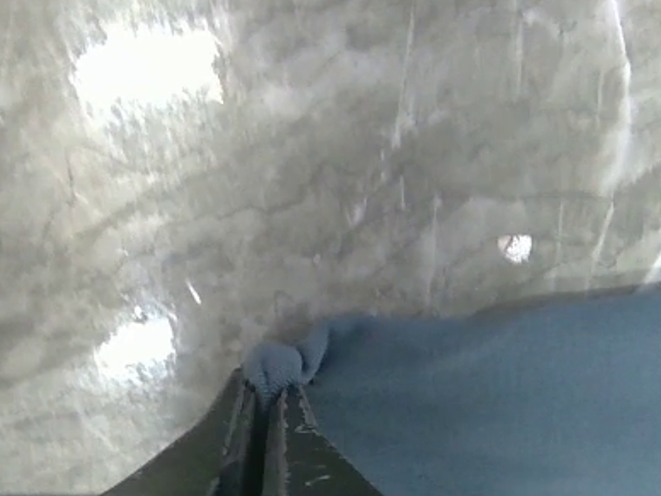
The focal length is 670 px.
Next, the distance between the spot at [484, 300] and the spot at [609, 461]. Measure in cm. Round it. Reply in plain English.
Approximately 5 centimetres.
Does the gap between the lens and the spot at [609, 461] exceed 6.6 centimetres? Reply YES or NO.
YES.
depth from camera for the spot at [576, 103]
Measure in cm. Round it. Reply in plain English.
I'd estimate 14 centimetres.
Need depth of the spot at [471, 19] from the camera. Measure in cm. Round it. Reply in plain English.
Around 13 centimetres.
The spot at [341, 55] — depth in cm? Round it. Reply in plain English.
13 centimetres, roughly.
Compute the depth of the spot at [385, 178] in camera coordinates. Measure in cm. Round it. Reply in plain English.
Depth: 14 centimetres.
